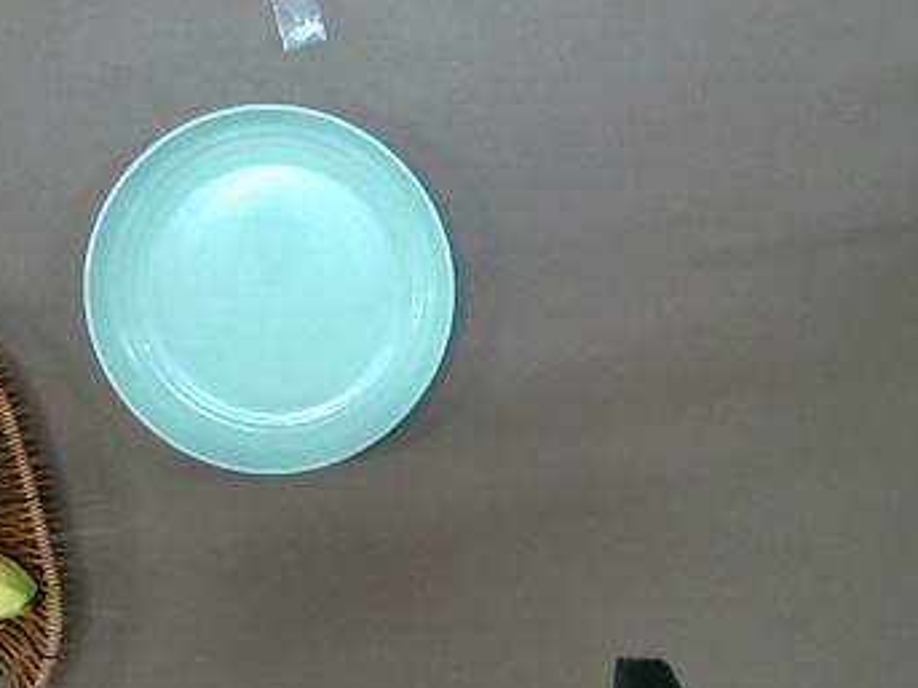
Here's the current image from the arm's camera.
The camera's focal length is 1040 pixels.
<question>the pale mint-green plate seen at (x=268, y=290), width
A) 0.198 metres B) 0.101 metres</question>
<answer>A) 0.198 metres</answer>
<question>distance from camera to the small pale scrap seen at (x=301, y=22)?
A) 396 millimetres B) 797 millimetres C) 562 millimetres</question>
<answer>C) 562 millimetres</answer>
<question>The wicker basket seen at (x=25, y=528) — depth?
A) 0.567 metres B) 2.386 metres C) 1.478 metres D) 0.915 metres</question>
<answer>A) 0.567 metres</answer>
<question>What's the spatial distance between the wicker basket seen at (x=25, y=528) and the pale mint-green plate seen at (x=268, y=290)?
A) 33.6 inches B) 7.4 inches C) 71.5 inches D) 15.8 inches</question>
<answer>B) 7.4 inches</answer>
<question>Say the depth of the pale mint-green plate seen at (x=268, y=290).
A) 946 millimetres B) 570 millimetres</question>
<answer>B) 570 millimetres</answer>
